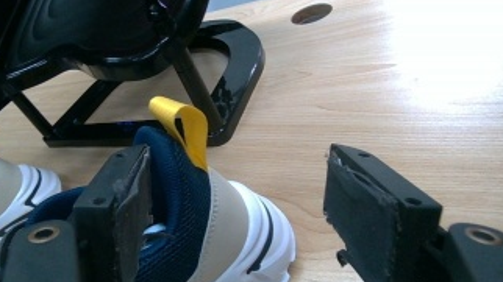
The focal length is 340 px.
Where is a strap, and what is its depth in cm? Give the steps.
Location: (166, 108)
Endpoints: (175, 138), (204, 114)
Apparent size = √((204 − 175)² + (138 − 114)²) = 38 px
Actual size ≈ 1.7 cm
Depth = focal length × actual size / apparent size = 340 × 1.7 / 38 = 15.2 cm
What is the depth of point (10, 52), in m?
0.390
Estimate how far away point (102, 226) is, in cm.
6.9
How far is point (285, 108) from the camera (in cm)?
30.4
